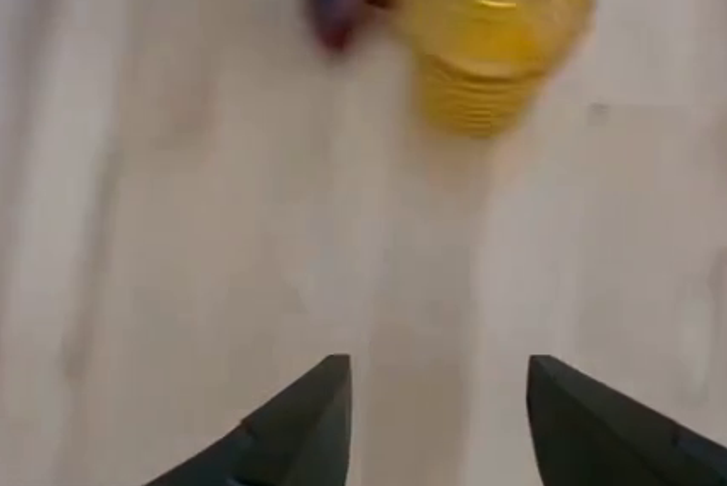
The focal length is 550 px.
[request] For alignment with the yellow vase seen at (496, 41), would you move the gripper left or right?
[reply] right
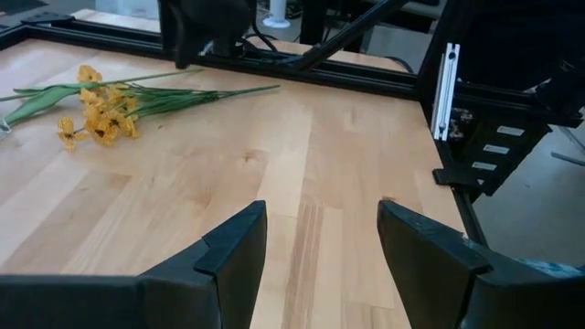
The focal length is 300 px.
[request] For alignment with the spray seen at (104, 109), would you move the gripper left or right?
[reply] left
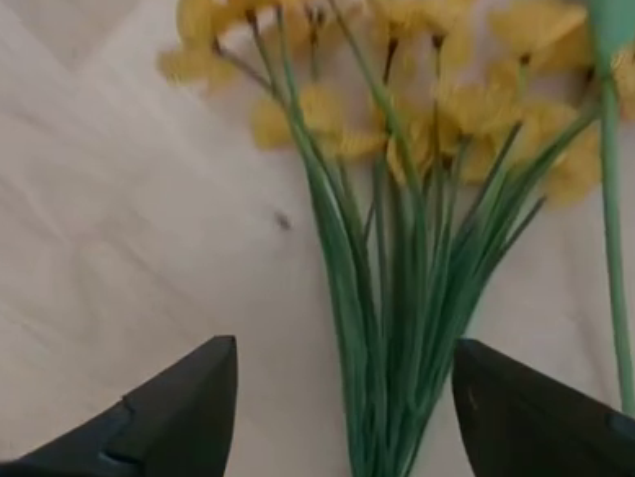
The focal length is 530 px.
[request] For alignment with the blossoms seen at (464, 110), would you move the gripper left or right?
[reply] right
